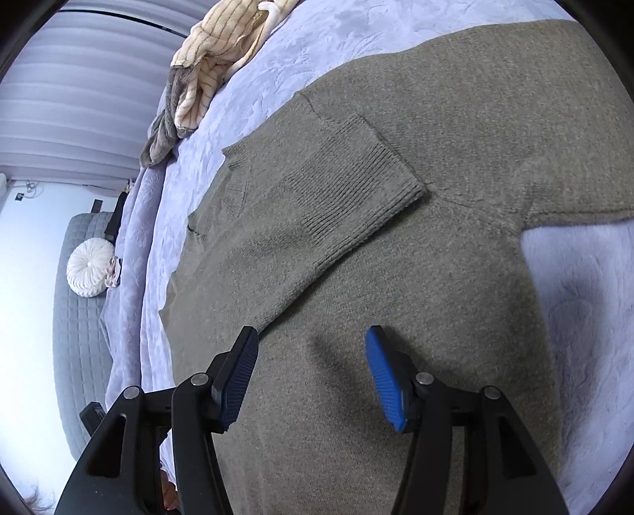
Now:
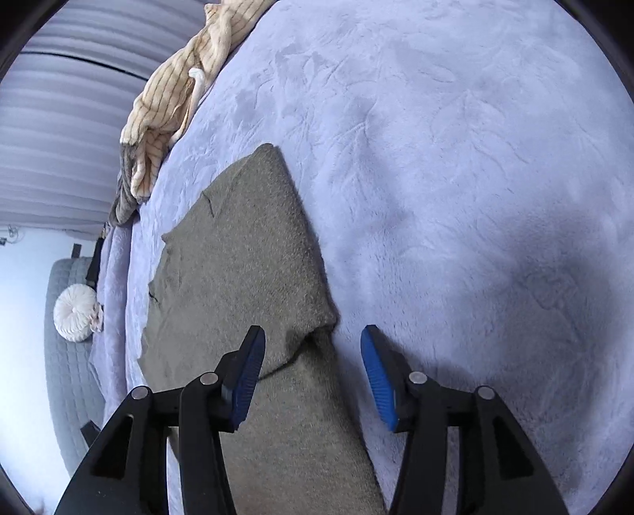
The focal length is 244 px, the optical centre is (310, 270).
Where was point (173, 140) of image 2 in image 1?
[234, 69]
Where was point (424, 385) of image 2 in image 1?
on the gripper
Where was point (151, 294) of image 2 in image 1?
[190, 228]
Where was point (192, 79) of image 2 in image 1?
[263, 11]
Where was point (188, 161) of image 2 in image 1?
[267, 73]
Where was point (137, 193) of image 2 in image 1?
[181, 123]
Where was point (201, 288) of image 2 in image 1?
[288, 198]
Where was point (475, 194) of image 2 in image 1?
out of view
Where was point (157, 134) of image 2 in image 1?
[213, 64]
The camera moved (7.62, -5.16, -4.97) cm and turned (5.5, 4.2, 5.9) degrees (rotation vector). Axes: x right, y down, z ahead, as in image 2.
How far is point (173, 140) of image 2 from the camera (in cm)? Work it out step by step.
Match in image 1: (234, 69)
Lens distortion: too large to triangulate
Estimated depth ≈ 37.4 cm
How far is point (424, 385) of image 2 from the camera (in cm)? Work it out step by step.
Match in image 1: it moves with the camera, so can't triangulate
Estimated depth ≈ 7.0 cm
